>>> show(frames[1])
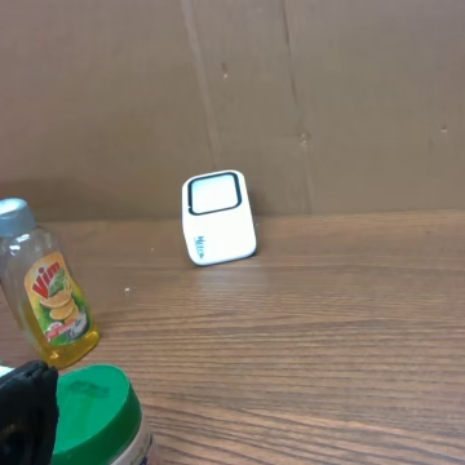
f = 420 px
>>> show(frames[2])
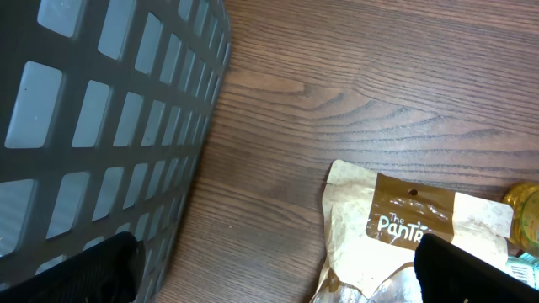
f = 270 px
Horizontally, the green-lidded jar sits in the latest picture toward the right.
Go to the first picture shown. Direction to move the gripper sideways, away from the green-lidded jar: right.
